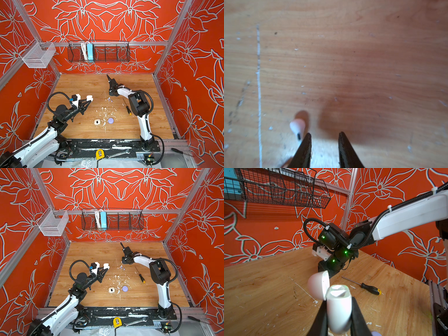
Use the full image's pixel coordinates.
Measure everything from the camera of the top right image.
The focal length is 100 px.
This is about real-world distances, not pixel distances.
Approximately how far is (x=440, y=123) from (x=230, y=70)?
0.244m

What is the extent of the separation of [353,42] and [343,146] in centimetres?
9.6

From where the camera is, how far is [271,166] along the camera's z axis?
111 mm

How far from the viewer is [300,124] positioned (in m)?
0.110

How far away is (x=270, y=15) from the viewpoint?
0.109 m

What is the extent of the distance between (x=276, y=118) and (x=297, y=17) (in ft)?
0.379

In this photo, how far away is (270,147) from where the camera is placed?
0.363 ft

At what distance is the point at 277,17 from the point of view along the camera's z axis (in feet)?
0.359

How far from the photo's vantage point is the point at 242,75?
0.359 feet

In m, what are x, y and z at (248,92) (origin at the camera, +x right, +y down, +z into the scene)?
(-0.108, 0.010, 0.110)

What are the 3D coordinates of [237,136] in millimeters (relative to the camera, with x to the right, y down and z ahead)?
(-123, 61, 110)

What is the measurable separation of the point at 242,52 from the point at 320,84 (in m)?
0.106

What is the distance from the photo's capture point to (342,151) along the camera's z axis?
7.9 cm

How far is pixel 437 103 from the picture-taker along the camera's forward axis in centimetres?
11.3

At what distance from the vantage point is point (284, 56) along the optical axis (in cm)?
11.0

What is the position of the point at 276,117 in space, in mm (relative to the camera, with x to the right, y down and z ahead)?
(-71, 37, 111)

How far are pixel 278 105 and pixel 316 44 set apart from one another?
0.080 metres

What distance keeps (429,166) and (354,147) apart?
76 mm
